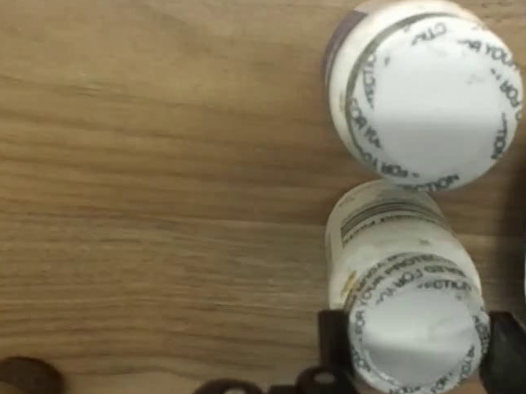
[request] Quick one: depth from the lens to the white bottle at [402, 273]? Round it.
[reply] About 6in.
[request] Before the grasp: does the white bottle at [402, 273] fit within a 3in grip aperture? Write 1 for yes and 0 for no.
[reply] 1
